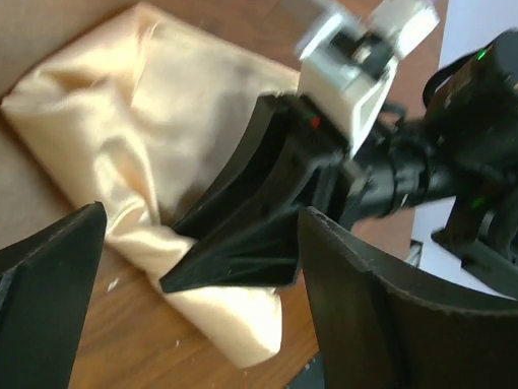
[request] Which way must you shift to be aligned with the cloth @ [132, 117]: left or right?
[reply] left
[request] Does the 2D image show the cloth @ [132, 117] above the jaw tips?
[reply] Yes
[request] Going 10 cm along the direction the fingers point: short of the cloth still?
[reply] No
